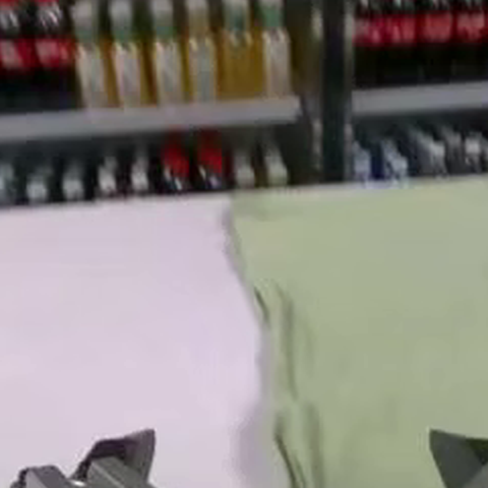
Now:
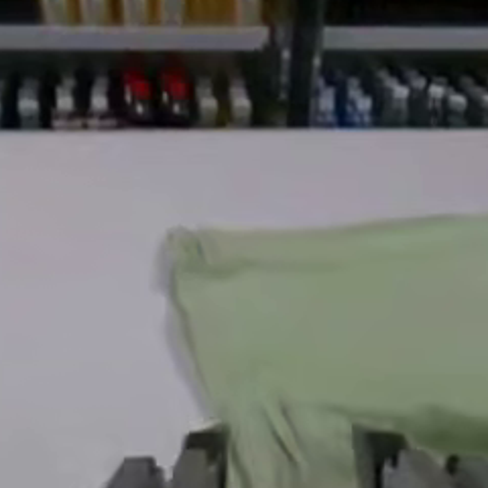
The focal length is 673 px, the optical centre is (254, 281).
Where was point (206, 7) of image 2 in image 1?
[238, 83]
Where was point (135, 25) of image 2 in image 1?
[171, 105]
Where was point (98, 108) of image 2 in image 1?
[139, 186]
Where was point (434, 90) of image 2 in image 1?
[470, 146]
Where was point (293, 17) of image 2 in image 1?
[322, 86]
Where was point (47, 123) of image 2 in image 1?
[90, 200]
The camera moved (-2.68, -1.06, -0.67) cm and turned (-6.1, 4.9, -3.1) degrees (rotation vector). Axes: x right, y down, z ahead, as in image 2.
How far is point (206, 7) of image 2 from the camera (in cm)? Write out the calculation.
Same point in image 1: (238, 83)
Lens distortion: small
Corrected for the turn = (238, 83) rotated by (6.1, -4.9, 3.1) degrees = (192, -1)
Disparity in x = 192 − 206 = -14 px
Pixels from centre = 192 − 254 = -62 px
Depth = (focal length × move right − pixels from centre × move ahead) ÷ disparity = (673 × (-2.68) − (-62) × (-0.67)) ÷ (-14) = (-1803.64 − 41.54) ÷ (-14) = -1845.18 ÷ (-14) = 131.8 cm
